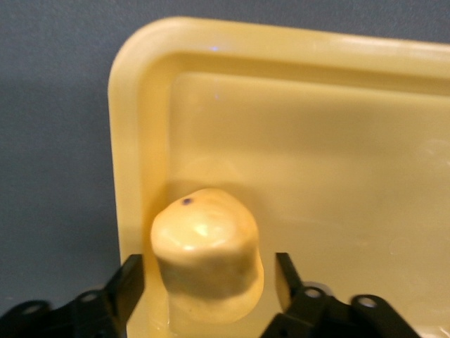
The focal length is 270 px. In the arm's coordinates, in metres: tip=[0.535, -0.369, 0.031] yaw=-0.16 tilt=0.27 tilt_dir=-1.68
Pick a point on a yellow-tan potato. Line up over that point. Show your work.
Yellow-tan potato: at (208, 251)
Spot straight below the gripper: (210, 275)
Gap right in the picture ≈ 0.001 m
Gap up in the picture ≈ 0.025 m
Picture right, in the arm's axes = (cos(yaw), sin(yaw)) = (cos(-0.16), sin(-0.16)) = (0.987, -0.159)
Picture up, in the arm's axes = (-sin(yaw), cos(yaw)) = (0.159, 0.987)
Move = gap right × picture right + gap up × picture up = 0.001 × (0.987, -0.159) + 0.025 × (0.159, 0.987) = (0.005, 0.025) m
Target = tip + move = (0.535, -0.369) + (0.005, 0.025) = (0.540, -0.344) m
Distance to move = √(0.005² + 0.025²) = 0.025 m
Lined up before moving (within 0.02 m)? 0.025 ≥ 0.02, so no
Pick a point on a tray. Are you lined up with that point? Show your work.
Tray: at (338, 141)
Spot straight below the gripper: (210, 275)
Gap right in the picture ≈ 0.083 m
Gap up in the picture ≈ 0.072 m
Picture right, in the arm's axes = (cos(yaw), sin(yaw)) = (cos(-0.16), sin(-0.16)) = (0.987, -0.159)
Picture up, in the arm's axes = (-sin(yaw), cos(yaw)) = (0.159, 0.987)
Move = gap right × picture right + gap up × picture up = 0.083 × (0.987, -0.159) + 0.072 × (0.159, 0.987) = (0.093, 0.058) m
Target = tip + move = (0.535, -0.369) + (0.093, 0.058) = (0.628, -0.311) m
Distance to move = √(0.093² + 0.058²) = 0.110 m
Lined up (within 0.02 m)? 0.110 ≥ 0.02, so no
